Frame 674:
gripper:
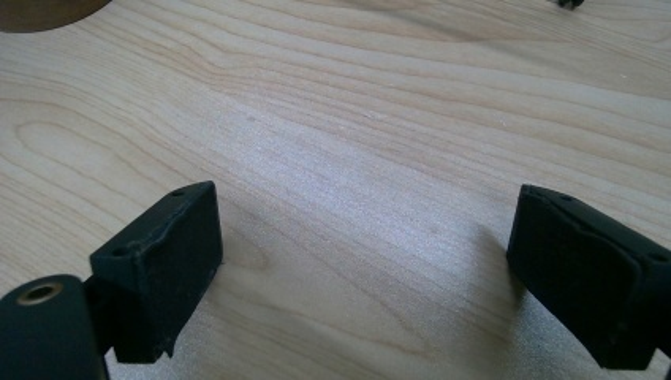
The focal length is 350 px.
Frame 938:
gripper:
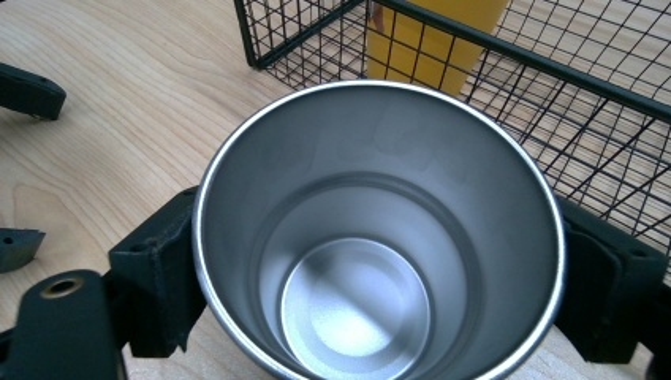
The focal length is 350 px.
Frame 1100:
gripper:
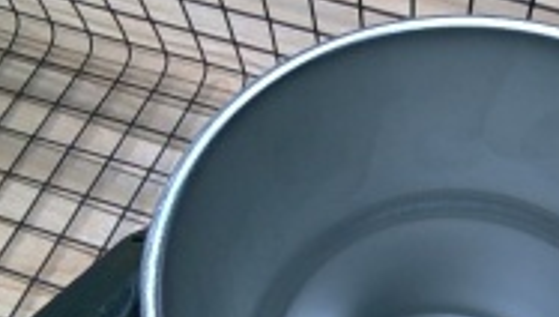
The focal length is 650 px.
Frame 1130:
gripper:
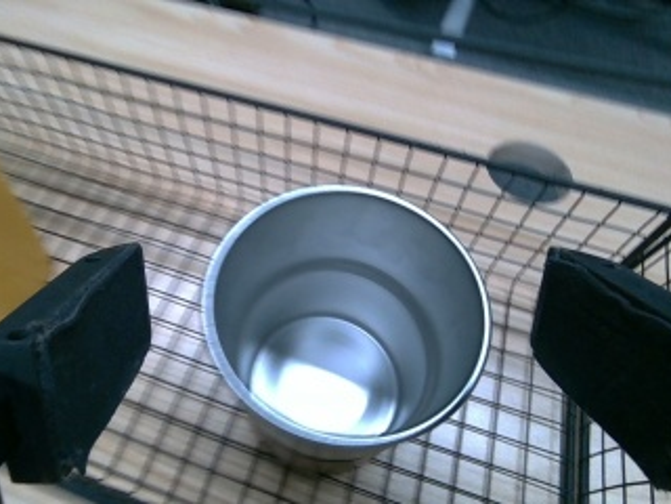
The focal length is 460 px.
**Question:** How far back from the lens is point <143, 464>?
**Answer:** 6.9 inches, roughly.

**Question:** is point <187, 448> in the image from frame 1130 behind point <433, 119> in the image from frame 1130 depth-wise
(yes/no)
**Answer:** No

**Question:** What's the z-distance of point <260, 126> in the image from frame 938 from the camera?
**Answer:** 3.0 inches or so.

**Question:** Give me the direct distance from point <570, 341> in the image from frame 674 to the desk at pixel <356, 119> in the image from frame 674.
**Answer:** My estimate is 3.6 inches.

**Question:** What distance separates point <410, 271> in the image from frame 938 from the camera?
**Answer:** It's about 4.5 inches away.

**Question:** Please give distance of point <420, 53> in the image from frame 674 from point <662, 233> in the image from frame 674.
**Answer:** Roughly 3.9 inches in a straight line.

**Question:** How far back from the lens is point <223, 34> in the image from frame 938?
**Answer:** Roughly 9.9 inches.

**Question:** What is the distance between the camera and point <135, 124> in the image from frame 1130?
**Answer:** It's 10.8 inches away.

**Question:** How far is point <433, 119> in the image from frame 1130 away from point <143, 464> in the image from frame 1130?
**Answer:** The distance is about 9.9 inches.

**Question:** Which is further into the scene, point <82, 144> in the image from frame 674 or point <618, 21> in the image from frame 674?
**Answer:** The more distant is point <618, 21> in the image from frame 674.

